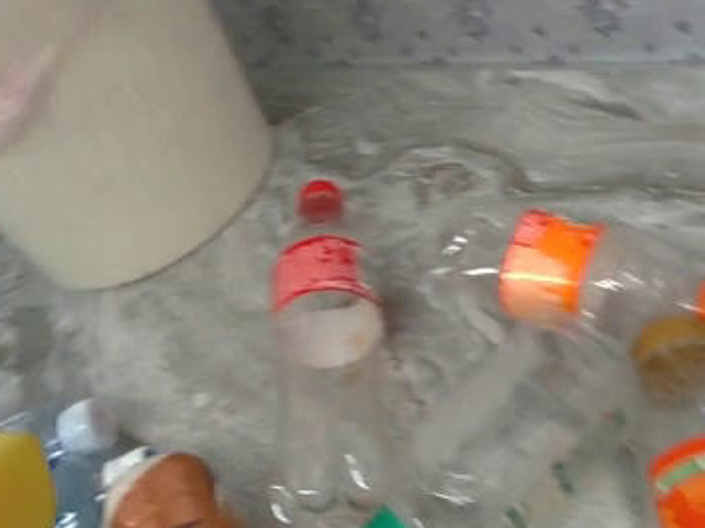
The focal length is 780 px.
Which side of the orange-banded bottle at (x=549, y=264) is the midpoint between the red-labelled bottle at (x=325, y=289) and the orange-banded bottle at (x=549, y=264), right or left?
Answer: left
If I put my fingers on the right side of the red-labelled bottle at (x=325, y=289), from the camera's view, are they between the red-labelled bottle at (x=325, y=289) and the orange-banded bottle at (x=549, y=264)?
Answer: yes
